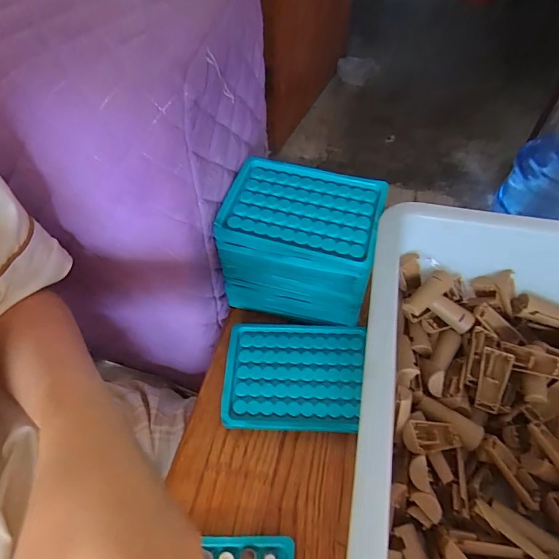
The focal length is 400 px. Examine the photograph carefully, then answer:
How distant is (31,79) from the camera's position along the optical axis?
0.871ft

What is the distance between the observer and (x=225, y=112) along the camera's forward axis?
309 mm

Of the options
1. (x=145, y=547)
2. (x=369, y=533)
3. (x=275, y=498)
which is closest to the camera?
(x=145, y=547)

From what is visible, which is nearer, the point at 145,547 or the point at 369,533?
the point at 145,547

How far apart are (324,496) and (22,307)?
263 millimetres

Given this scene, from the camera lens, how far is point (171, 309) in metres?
0.377

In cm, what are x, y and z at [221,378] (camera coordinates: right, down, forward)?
(-5.4, 9.1, 36.5)

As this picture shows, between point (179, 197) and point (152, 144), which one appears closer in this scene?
point (152, 144)

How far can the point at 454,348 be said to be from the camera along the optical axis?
0.349 metres

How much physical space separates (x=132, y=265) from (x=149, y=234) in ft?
0.143

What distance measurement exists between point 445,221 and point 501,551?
0.759 feet

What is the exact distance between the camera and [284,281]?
351 mm

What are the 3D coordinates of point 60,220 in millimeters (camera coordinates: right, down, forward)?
(-181, -49, 327)

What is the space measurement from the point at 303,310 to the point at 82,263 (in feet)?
0.676

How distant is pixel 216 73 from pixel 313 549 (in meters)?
0.350

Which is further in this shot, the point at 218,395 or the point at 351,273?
the point at 218,395

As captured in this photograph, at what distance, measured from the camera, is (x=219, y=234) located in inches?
12.89

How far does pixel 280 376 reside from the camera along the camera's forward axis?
0.354 m

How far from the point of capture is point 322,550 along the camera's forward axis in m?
0.288

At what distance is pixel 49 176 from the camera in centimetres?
29.7

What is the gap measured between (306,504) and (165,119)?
29.6 centimetres

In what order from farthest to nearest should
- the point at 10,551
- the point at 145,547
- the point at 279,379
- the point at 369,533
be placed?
the point at 279,379 → the point at 10,551 → the point at 369,533 → the point at 145,547

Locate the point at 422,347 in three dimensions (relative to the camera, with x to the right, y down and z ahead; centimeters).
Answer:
(12.1, 5.7, 33.3)
